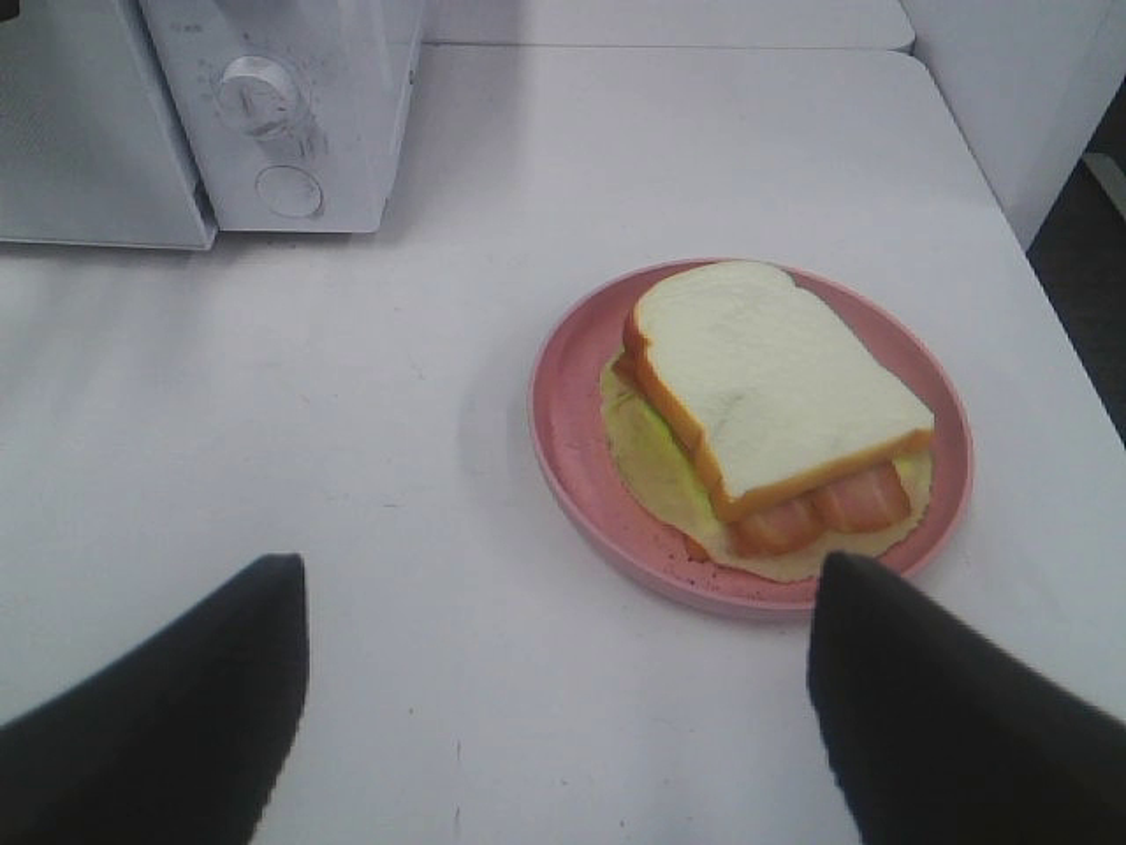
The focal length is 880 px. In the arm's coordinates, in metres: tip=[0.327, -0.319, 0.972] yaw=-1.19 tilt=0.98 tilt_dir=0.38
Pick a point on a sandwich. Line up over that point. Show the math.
Sandwich: at (760, 432)
Spot straight below the gripper: below the image
Gap right in the image ≈ 0.092 m
Gap up in the image ≈ 0.162 m
Image right, in the arm's axes = (cos(yaw), sin(yaw)) = (cos(-1.19), sin(-1.19)) = (0.372, -0.928)
Image up, in the arm's axes = (-sin(yaw), cos(yaw)) = (0.928, 0.372)
Move = gap right × image right + gap up × image up = 0.092 × (0.372, -0.928) + 0.162 × (0.928, 0.372) = (0.185, -0.025) m
New position = tip + move = (0.327, -0.319) + (0.185, -0.025) = (0.512, -0.344) m
Length of the move = √(0.185² + (-0.025)²) = 0.187 m
Lined up to begin with (within 0.02 m)? 0.187 ≥ 0.02, so no
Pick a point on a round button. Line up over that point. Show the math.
Round button: at (287, 189)
Spot straight below the gripper: below the image
Gap right in the image ≈ -0.146 m
Gap up in the image ≈ 0.331 m
Image right, in the arm's axes = (cos(yaw), sin(yaw)) = (cos(-1.19), sin(-1.19)) = (0.372, -0.928)
Image up, in the arm's axes = (-sin(yaw), cos(yaw)) = (0.928, 0.372)
Move = gap right × image right + gap up × image up = -0.146 × (0.372, -0.928) + 0.331 × (0.928, 0.372) = (0.253, 0.259) m
New position = tip + move = (0.327, -0.319) + (0.253, 0.259) = (0.580, -0.060) m
Length of the move = √(0.253² + 0.259²) = 0.362 m
Lined up to begin with (within 0.02 m)? 0.362 ≥ 0.02, so no
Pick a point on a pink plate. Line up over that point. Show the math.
Pink plate: at (646, 550)
Spot straight below the gripper: below the image
Gap right in the image ≈ 0.043 m
Gap up in the image ≈ 0.125 m
Image right, in the arm's axes = (cos(yaw), sin(yaw)) = (cos(-1.19), sin(-1.19)) = (0.372, -0.928)
Image up, in the arm's axes = (-sin(yaw), cos(yaw)) = (0.928, 0.372)
Move = gap right × image right + gap up × image up = 0.043 × (0.372, -0.928) + 0.125 × (0.928, 0.372) = (0.132, 0.007) m
New position = tip + move = (0.327, -0.319) + (0.132, 0.007) = (0.459, -0.312) m
Length of the move = √(0.132² + 0.007²) = 0.132 m
Lined up to begin with (within 0.02 m)? 0.132 ≥ 0.02, so no
